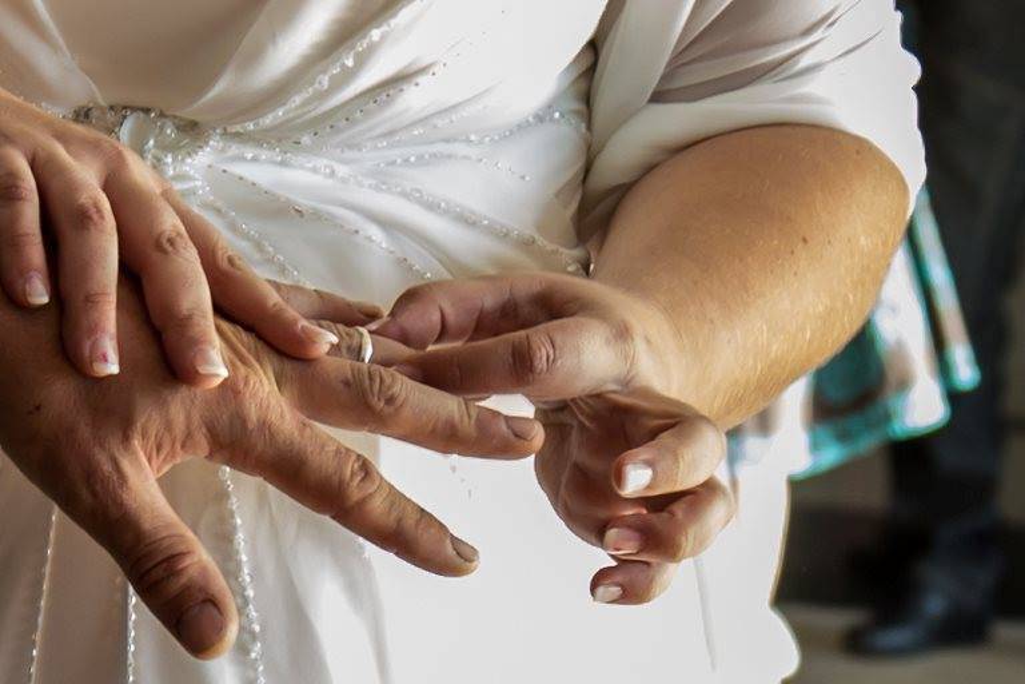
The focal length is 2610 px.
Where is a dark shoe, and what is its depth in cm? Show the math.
Position in the image: (921, 625)
Endpoints: (846, 640), (990, 613)
Apparent size = √((990 - 846)² + (640 - 613)²) = 147 px
True size ≈ 24.0 cm
Depth = focal length · true size / apparent size = 2610 · 24.0 / 147 = 426.1 cm
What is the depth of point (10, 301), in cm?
136.8
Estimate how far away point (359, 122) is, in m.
1.638
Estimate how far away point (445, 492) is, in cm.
158.6
